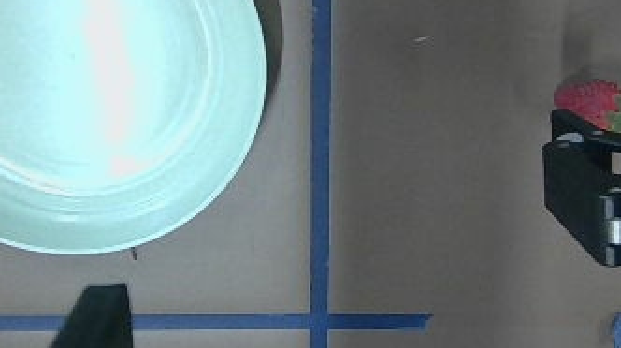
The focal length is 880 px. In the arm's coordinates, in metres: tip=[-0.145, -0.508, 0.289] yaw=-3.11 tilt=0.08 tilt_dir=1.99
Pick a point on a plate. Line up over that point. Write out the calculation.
Plate: pixel (58, 43)
Where the gripper would land: (347, 9)
Gap right in the picture ≈ -0.144 m
Gap up in the picture ≈ -0.014 m
Picture right, in the arm's axes = (cos(yaw), sin(yaw)) = (cos(-3.11), sin(-3.11)) = (-1.000, -0.032)
Picture up, in the arm's axes = (-sin(yaw), cos(yaw)) = (0.032, -1.000)
Move = gap right · picture right + gap up · picture up = -0.144 · (-1.000, -0.032) + (-0.014) · (0.032, -1.000) = (0.144, 0.019) m
New position = tip + move = (-0.145, -0.508) + (0.144, 0.019) = (-0.001, -0.489) m
Distance to move = √(0.144² + 0.019²) = 0.145 m
Lined up before the move (within 0.02 m)? 0.145 ≥ 0.02, so no
